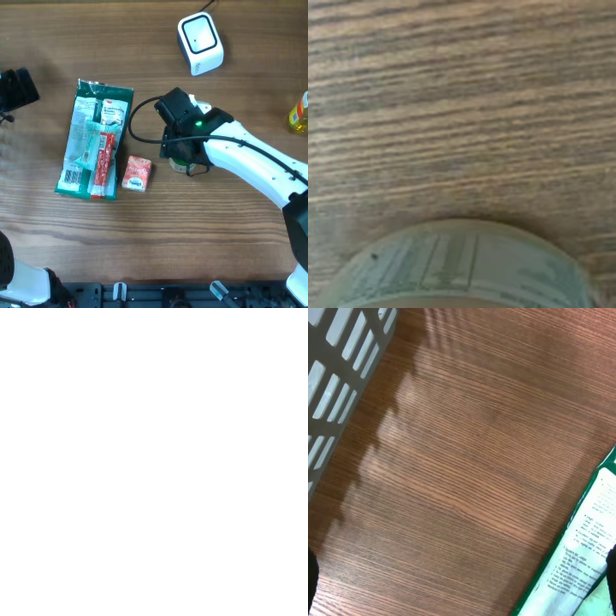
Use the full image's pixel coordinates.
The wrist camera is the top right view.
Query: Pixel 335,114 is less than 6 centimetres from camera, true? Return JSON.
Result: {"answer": false}
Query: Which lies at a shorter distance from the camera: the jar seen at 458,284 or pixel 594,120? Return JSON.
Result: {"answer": "jar seen at 458,284"}
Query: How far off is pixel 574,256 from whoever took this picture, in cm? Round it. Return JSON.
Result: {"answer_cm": 14}
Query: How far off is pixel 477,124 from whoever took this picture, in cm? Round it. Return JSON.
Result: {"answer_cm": 13}
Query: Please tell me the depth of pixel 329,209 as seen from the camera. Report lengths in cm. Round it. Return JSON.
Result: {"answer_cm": 14}
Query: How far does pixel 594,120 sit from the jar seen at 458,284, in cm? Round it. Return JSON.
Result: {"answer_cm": 5}
